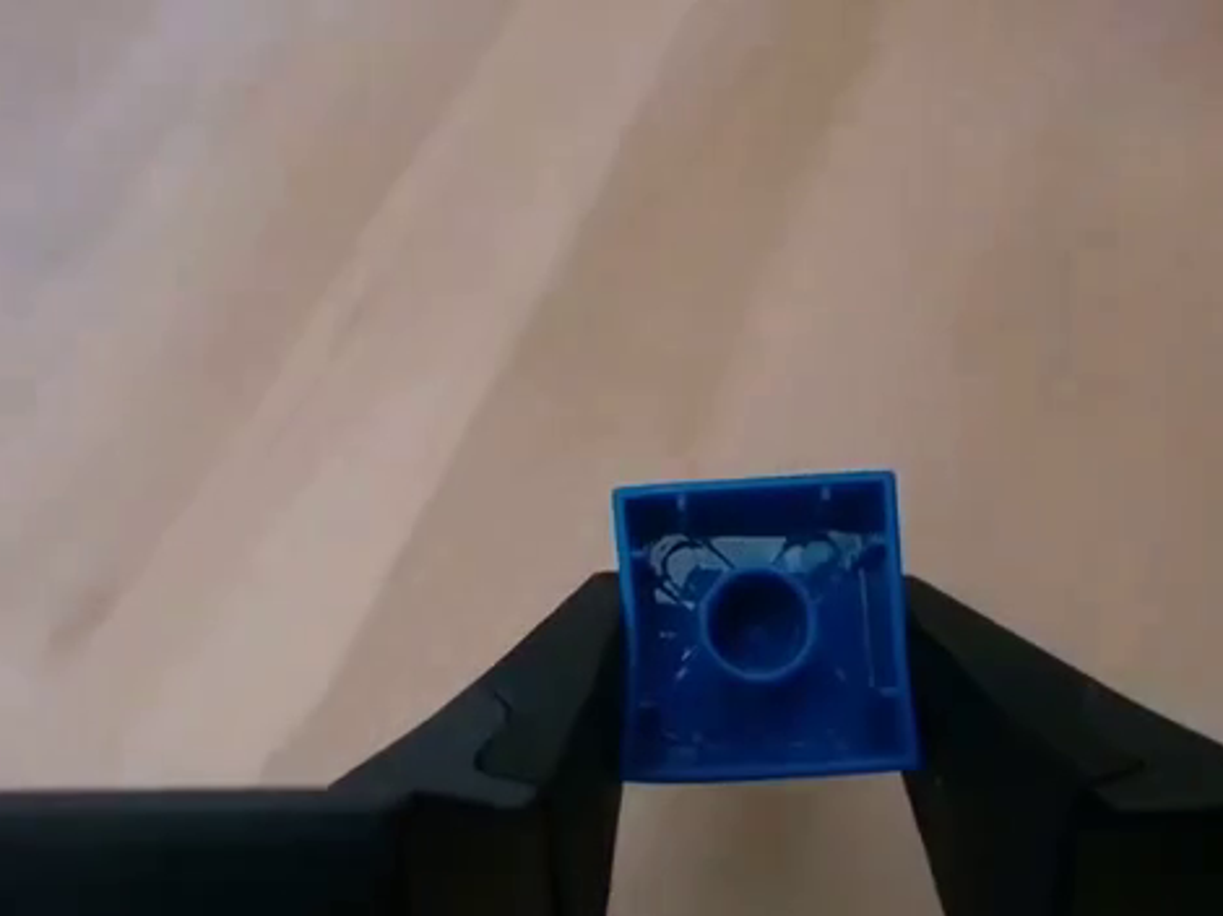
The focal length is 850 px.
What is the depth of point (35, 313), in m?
0.187
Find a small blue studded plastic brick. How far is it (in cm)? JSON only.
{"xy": [761, 576], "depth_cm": 9.4}
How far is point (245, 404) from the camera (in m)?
0.177
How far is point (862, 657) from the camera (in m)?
0.096
